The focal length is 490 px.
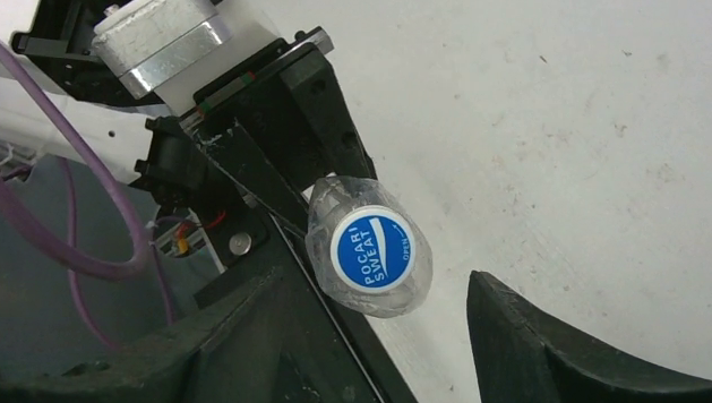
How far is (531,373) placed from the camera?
0.081m

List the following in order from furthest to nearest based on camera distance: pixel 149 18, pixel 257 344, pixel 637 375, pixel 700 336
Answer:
pixel 700 336
pixel 149 18
pixel 257 344
pixel 637 375

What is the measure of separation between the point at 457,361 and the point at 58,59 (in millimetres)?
428

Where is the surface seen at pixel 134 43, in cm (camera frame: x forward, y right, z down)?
(16.8, -7.3, -5.2)

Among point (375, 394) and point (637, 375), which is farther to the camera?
point (375, 394)

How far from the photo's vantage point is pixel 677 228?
47.5 centimetres

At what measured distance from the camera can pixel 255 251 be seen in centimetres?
61.5

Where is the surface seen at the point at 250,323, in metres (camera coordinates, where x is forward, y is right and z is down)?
(0.108, -0.023, 0.027)

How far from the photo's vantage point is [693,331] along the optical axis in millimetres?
442

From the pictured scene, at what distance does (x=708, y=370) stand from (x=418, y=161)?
0.362 m

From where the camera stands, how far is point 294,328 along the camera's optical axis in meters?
0.569

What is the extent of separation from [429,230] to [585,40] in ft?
0.962

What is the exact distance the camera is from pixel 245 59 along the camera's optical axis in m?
0.226

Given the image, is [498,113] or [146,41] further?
[498,113]

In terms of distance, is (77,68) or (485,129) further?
(485,129)

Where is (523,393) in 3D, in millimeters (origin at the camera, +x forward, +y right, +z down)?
(86, 30, 35)

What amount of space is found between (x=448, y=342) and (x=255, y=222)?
0.279 metres

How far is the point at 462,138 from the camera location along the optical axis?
58.0cm

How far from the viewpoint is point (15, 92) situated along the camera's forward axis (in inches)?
17.38

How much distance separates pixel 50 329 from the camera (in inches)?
26.70

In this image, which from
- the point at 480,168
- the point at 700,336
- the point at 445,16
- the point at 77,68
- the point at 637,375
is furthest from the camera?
the point at 445,16

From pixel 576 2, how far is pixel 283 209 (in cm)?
52.0

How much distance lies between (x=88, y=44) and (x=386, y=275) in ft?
0.815
